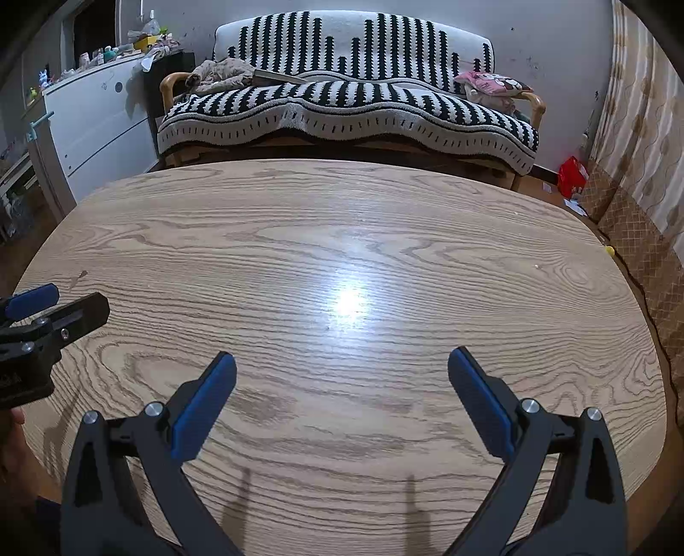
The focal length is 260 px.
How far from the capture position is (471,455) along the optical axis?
0.453 feet

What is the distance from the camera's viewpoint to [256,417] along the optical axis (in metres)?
0.15

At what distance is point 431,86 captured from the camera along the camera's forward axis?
1.03m

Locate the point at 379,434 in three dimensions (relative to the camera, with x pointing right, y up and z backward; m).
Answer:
(0.024, -0.101, -0.152)

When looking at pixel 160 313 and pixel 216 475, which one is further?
pixel 160 313

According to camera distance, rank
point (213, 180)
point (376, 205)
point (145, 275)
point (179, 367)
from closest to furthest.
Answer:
point (179, 367) < point (145, 275) < point (376, 205) < point (213, 180)

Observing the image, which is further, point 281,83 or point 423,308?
point 281,83

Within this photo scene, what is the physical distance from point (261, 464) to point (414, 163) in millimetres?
1020

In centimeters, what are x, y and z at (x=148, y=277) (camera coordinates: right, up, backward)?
(-21.1, 0.5, -22.8)

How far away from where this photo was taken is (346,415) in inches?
6.31

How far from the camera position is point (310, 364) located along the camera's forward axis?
18.4cm

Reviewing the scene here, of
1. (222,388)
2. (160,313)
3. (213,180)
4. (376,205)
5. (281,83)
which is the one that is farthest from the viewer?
(281,83)

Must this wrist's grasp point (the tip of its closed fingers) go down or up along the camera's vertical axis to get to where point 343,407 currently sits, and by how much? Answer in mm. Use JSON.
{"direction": "down", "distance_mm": 49}

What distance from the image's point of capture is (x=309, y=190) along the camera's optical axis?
13.19 inches

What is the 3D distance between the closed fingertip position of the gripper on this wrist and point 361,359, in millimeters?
64

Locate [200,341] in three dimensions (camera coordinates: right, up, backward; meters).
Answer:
(-0.117, -0.049, -0.188)

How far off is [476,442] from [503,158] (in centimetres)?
107.8

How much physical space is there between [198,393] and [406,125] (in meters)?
0.97

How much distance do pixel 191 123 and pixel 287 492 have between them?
1152 mm

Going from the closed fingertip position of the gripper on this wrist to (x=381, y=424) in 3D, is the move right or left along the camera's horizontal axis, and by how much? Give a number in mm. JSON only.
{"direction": "right", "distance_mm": 24}

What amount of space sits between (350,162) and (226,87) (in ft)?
3.07

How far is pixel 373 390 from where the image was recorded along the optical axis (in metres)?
0.17

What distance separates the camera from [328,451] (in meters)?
0.14

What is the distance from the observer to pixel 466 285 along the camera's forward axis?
0.24m

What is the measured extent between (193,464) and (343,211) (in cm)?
29.6

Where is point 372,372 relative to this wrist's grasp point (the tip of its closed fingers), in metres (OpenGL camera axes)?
(0.020, -0.029, -0.052)

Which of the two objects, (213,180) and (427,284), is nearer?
(427,284)
